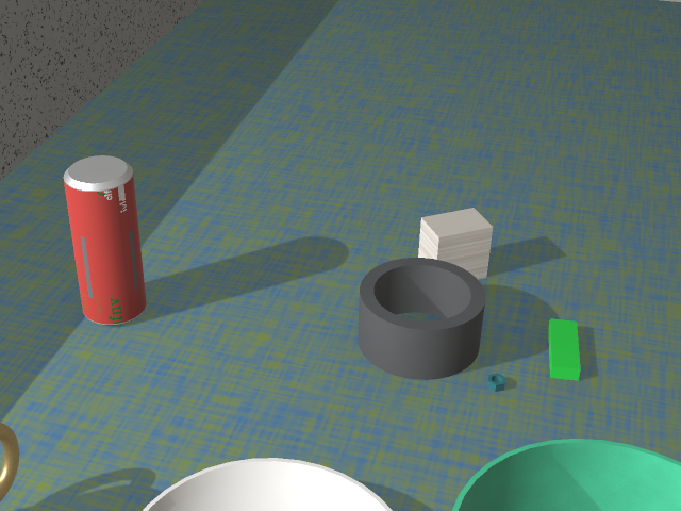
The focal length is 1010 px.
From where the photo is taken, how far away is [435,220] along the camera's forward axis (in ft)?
2.873

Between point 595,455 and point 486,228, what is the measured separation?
1.010 ft

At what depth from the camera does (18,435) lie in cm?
71.5

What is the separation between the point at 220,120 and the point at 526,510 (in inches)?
26.38

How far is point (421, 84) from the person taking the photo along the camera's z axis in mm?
1248

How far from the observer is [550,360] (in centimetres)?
79.4

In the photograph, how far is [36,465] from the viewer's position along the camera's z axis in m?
0.691

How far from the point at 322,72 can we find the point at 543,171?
34.4 cm

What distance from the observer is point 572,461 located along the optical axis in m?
0.597

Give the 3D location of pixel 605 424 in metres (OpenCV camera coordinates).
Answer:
(0.193, 0.123, 0.743)

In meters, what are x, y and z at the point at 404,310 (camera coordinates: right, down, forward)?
(0.054, 0.046, 0.849)

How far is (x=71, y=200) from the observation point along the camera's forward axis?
2.506 ft

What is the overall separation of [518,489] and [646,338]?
0.282m

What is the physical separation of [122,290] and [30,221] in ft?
0.674

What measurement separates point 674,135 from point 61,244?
67.7 centimetres

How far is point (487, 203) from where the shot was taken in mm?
1007

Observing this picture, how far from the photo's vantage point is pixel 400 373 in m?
0.779

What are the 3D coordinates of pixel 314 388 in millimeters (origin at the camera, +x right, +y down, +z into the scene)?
(-20, 101, 767)
